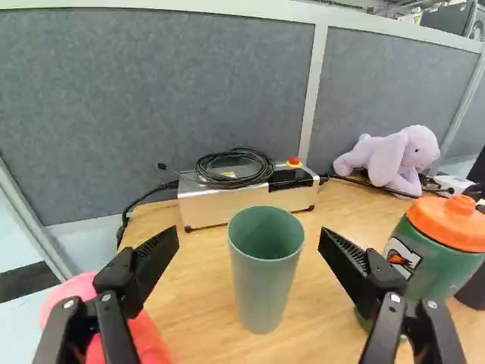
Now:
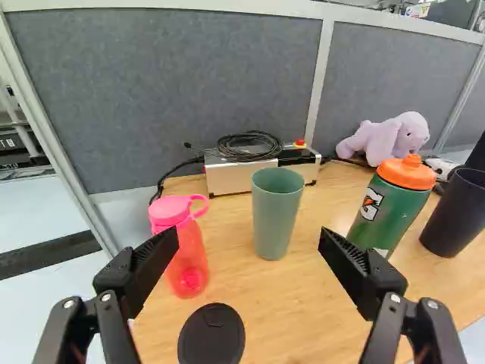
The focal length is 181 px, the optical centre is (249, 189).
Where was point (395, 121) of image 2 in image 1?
[400, 136]
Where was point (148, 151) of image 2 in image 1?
[115, 174]
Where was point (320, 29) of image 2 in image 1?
[313, 35]
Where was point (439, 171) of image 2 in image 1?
[451, 190]
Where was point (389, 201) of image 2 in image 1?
[430, 265]
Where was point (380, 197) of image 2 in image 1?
[415, 257]
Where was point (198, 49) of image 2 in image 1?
[170, 56]
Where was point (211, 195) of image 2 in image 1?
[187, 228]
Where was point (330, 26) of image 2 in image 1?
[323, 32]
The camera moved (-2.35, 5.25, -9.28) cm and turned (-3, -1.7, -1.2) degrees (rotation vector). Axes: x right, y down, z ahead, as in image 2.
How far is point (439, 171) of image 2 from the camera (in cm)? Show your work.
In image 1: (451, 190)
Lens distortion: too large to triangulate
Estimated depth ≈ 62.5 cm
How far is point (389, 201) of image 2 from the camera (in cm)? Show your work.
In image 1: (430, 265)
Lens distortion: small
With the camera's turn undone = (430, 265) rotated by (3, 1.7, 1.2) degrees = (435, 260)
Parallax in y = 260 - 201 = 59 px
Pixels from centre = 260 - 189 = 71 px
Depth = (focal length × move down - pixels from centre × move ahead) / parallax = (181 × 5.25 - 71 × (-9.28)) / 59 = (950.25 - (-658.88)) / 59 = 1609.13 / 59 = 27.3 cm
